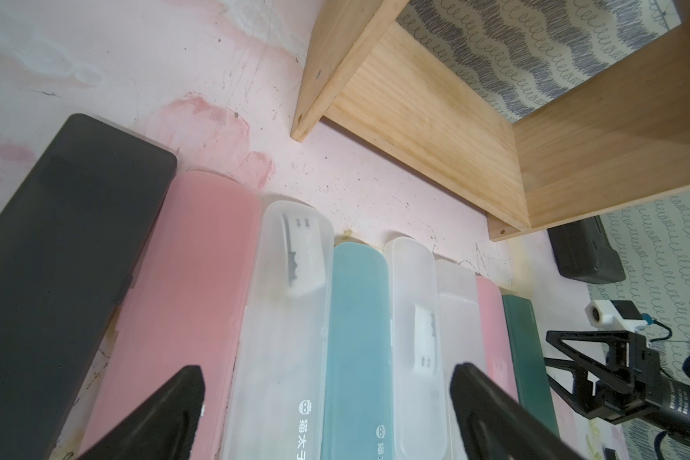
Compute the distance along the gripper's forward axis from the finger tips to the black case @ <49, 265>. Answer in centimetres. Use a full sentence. The approach depth from the fingertips to the black case @ <49, 265> is about 6.6 centimetres.
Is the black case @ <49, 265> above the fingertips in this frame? Yes.
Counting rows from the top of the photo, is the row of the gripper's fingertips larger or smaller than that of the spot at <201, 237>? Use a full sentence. The row number is larger for the gripper's fingertips.
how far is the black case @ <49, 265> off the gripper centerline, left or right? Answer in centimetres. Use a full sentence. In the left-right direction, the black case @ <49, 265> is displaced from the claw by 16.2 centimetres left.
